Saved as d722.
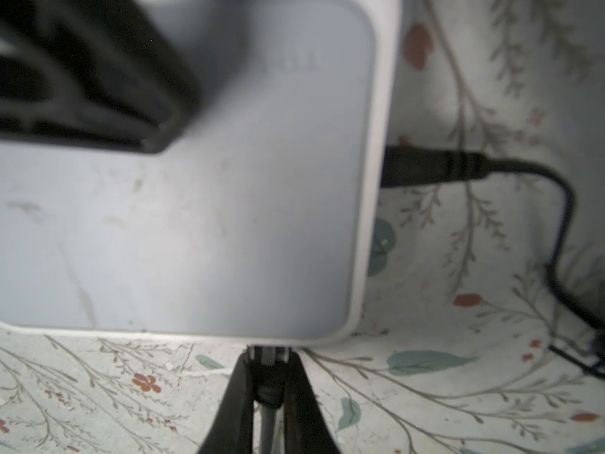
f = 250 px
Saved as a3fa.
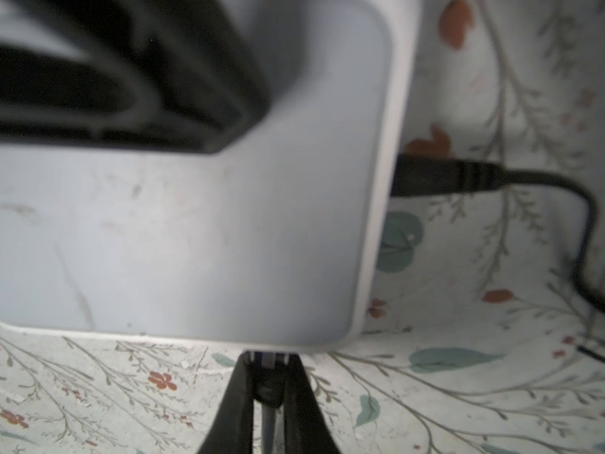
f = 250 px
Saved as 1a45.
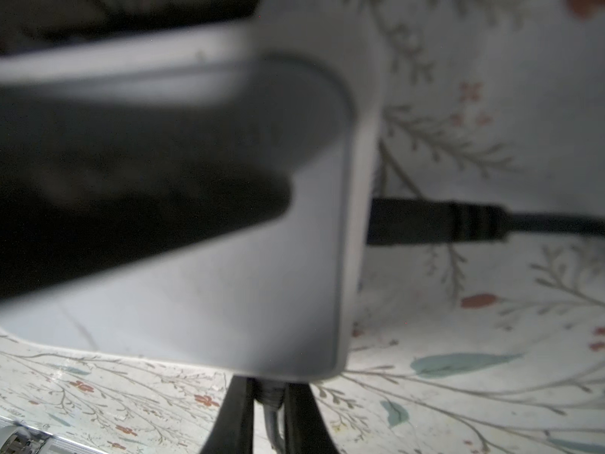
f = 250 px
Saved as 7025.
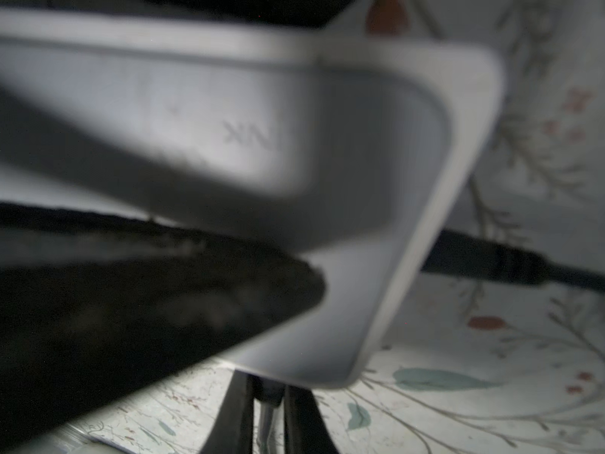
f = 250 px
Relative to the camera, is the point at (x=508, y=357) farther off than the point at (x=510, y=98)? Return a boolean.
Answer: true
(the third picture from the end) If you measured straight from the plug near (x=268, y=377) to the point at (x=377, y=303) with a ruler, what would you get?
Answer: Roughly 42 mm in a straight line.
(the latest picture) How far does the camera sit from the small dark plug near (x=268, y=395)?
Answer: Roughly 80 mm from the viewpoint.
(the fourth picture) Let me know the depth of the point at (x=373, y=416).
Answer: Approximately 116 mm.
